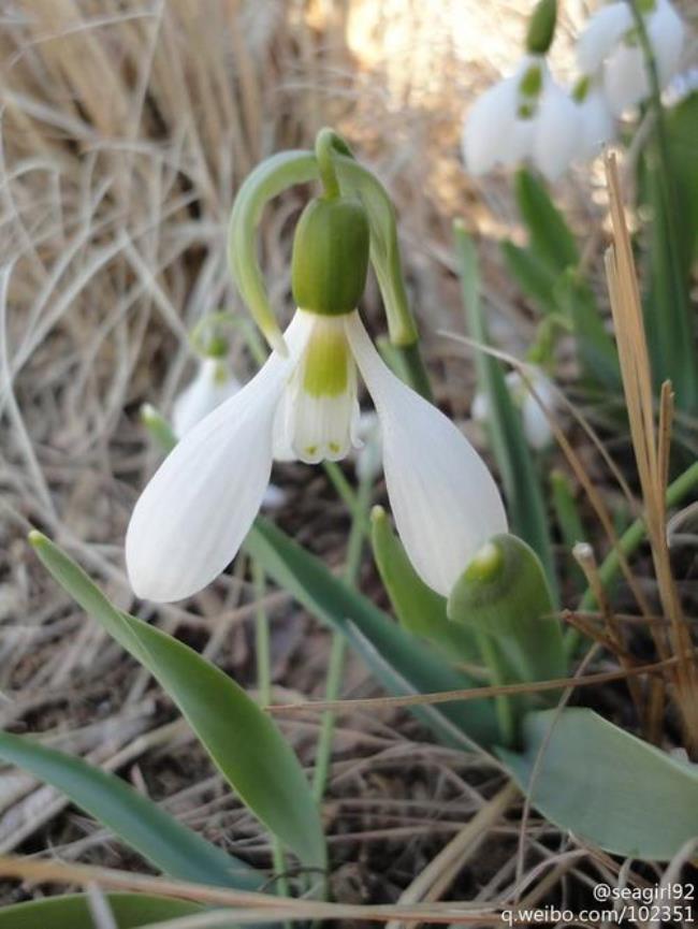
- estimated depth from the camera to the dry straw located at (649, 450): 0.127 m
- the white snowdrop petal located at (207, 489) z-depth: 0.115 m
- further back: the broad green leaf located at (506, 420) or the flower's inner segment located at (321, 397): the broad green leaf
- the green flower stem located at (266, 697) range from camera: 0.166 m
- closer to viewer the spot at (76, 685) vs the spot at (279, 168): the spot at (279, 168)
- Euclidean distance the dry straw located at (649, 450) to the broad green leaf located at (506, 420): 0.038 m
